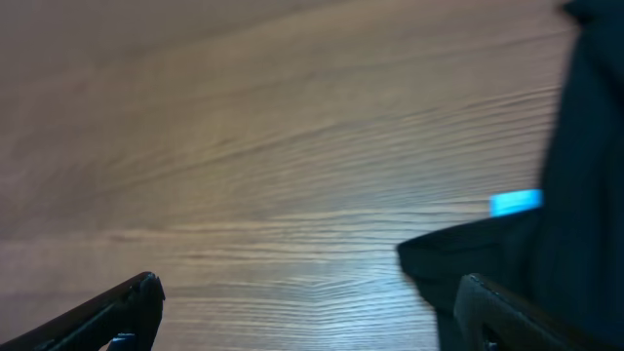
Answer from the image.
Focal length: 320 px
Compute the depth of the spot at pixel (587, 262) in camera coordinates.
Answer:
about 23.8 cm
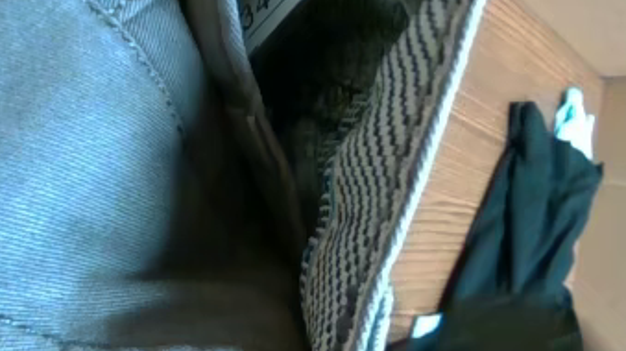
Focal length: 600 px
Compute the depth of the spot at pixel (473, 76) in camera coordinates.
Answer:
about 65.8 cm
